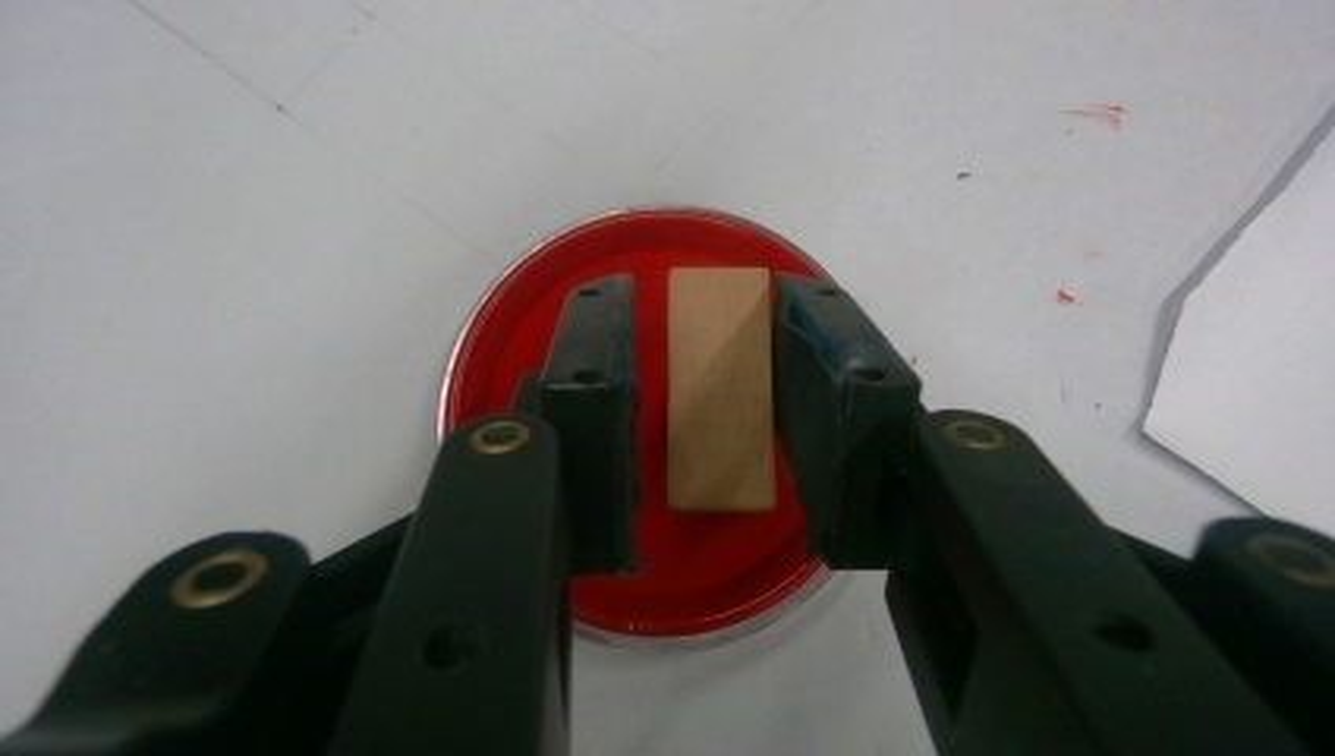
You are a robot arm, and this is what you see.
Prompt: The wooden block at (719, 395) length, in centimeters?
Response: That's around 4 cm.

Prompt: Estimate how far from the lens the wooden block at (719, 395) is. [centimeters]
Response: 10 cm or so.

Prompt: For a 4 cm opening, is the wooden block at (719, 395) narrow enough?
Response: yes

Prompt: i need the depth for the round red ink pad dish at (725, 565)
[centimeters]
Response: About 12 cm.

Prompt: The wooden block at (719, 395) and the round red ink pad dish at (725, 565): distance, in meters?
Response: Approximately 0.03 m.

